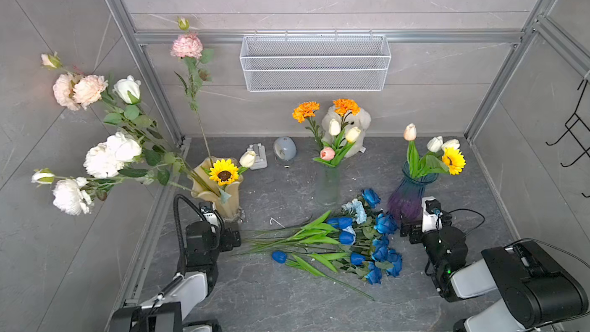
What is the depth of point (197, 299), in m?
0.60
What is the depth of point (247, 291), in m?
0.85
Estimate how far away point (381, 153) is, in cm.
117.0
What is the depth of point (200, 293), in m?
0.62
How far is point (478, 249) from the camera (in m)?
0.93
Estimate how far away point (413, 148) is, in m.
0.86
